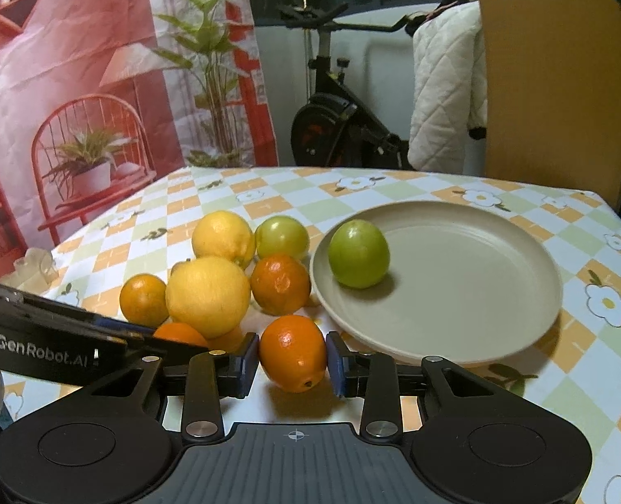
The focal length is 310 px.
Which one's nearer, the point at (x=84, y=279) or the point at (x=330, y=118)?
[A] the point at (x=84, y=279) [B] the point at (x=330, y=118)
[A] the point at (x=84, y=279)
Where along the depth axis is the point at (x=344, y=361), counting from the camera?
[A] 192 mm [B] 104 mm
[B] 104 mm
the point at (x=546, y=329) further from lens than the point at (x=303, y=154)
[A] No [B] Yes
[A] No
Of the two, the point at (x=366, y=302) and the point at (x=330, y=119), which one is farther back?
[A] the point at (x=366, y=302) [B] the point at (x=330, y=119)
[B] the point at (x=330, y=119)
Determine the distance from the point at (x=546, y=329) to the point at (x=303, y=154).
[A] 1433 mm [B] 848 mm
[A] 1433 mm
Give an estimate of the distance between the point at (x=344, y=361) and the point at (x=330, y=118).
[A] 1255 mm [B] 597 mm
[A] 1255 mm
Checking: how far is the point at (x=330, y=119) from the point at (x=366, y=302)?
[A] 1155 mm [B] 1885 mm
[A] 1155 mm
